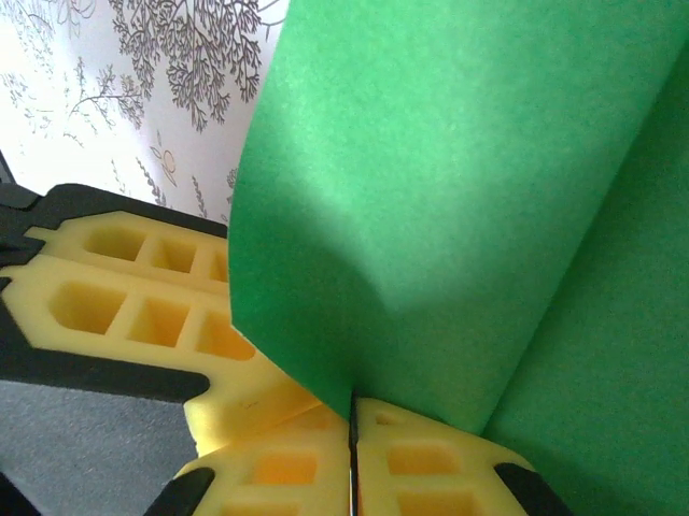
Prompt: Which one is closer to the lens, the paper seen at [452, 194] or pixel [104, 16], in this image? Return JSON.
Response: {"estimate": "paper seen at [452, 194]"}

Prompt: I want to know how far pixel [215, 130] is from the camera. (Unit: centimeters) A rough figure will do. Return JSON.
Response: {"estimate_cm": 11}

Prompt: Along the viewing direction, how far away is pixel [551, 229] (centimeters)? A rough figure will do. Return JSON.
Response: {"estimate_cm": 5}

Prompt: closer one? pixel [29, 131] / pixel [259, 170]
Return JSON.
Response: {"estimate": "pixel [259, 170]"}

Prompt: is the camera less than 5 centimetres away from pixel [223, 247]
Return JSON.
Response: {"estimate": false}

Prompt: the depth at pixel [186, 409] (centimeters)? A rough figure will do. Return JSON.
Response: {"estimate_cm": 6}

